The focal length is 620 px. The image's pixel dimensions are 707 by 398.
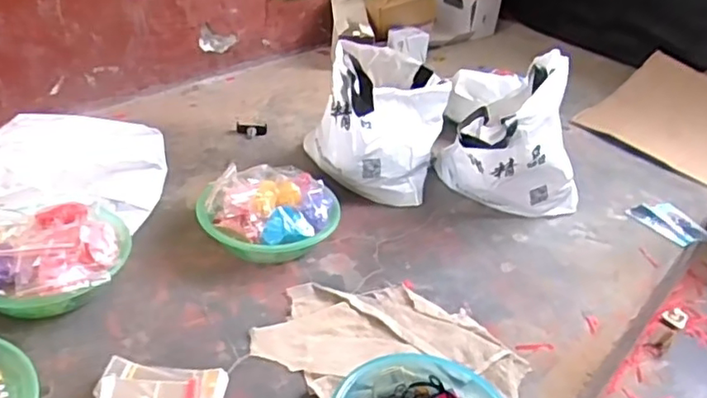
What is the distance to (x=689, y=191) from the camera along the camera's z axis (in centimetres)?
146.3

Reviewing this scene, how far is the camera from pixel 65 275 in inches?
33.50

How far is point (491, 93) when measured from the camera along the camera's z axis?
1528 millimetres

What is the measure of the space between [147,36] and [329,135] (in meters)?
0.590

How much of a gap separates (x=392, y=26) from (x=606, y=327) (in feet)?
4.078

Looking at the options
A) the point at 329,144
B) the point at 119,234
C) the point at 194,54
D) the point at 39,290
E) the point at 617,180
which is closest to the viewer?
the point at 39,290

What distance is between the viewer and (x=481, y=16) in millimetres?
2305

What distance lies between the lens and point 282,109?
1578 mm

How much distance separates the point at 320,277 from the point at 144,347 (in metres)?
0.305

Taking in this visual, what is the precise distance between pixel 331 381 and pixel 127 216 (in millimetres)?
497

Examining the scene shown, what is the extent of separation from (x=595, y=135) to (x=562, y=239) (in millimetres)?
539

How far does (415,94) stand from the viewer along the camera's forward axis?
1.373 m

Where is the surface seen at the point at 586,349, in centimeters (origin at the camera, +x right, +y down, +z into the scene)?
(35.7, 23.2, 94.9)

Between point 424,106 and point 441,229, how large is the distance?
0.303 metres

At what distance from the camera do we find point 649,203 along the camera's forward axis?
1394mm

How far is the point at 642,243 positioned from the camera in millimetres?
1238

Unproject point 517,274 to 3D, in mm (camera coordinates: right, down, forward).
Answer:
(295, 136, 1113)

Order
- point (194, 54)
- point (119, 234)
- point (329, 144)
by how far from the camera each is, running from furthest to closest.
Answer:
1. point (194, 54)
2. point (329, 144)
3. point (119, 234)

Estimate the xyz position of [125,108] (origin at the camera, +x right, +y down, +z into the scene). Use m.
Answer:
(-0.545, -0.216, 1.476)

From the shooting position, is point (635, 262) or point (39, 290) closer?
point (39, 290)

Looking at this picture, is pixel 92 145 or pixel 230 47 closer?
pixel 92 145

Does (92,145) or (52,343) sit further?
(92,145)

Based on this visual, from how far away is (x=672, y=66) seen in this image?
71.09 inches
